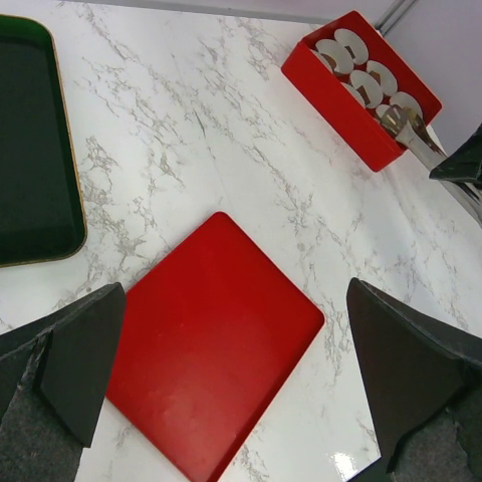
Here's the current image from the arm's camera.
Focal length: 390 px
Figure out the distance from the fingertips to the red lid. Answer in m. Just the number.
0.315
